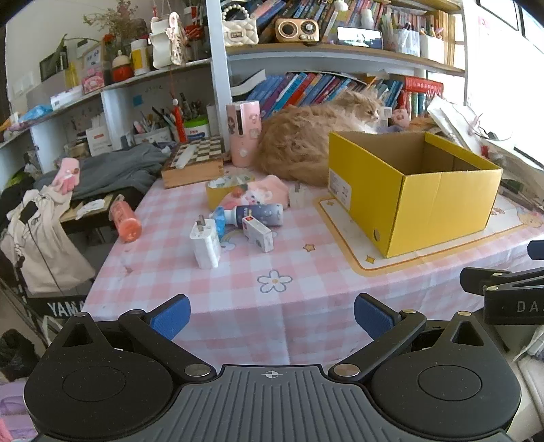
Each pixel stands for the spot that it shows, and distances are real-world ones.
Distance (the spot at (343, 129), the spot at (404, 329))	55cm.
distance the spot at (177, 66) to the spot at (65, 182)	47cm.
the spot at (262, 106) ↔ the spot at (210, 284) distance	66cm.
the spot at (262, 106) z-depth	76cm.
